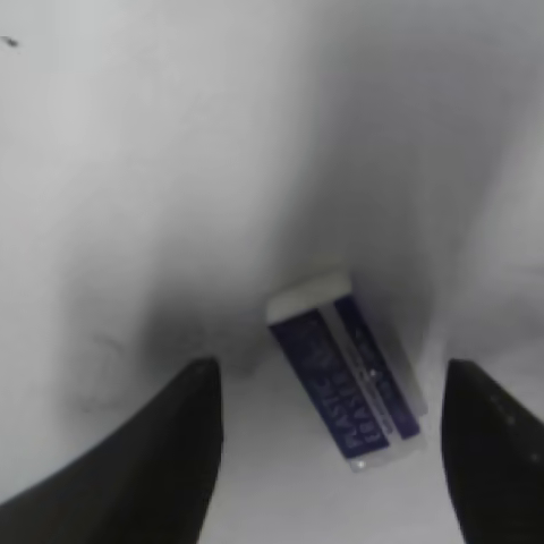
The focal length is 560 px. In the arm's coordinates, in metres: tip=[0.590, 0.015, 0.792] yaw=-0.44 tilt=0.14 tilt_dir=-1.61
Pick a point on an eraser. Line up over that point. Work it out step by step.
Eraser: at (348, 367)
Where the gripper would land: (329, 382)
Error right in the image ≈ 0.004 m
Error up in the image ≈ 0.004 m
Image right, in the arm's axes = (cos(yaw), sin(yaw)) = (cos(-0.44), sin(-0.44)) = (0.905, -0.426)
Image up, in the arm's axes = (-sin(yaw), cos(yaw)) = (0.426, 0.905)
Move = error right × image right + error up × image up = 0.004 × (0.905, -0.426) + 0.004 × (0.426, 0.905) = (0.005, 0.002) m
New position = tip + move = (0.590, 0.015) + (0.005, 0.002) = (0.595, 0.017) m
Distance to move = √(0.005² + 0.002²) = 0.005 m
Lined up to begin with (within 0.02 m)? 0.005 < 0.02, so yes
